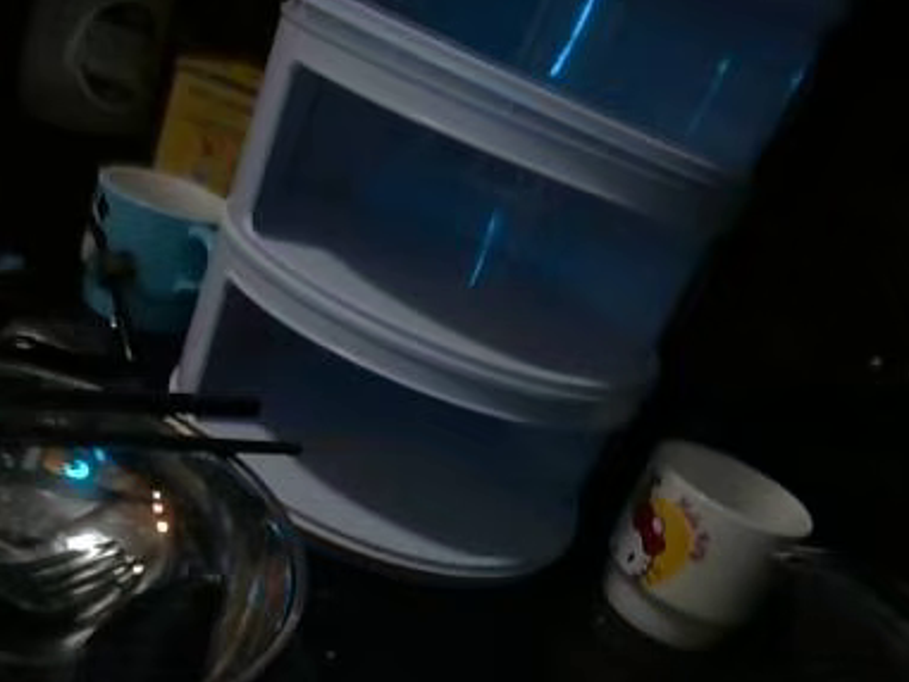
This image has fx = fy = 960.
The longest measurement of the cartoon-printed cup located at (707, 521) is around 10 centimetres.
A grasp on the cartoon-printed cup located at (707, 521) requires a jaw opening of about 7 centimetres.
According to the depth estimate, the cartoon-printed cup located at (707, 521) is 45 centimetres from the camera.
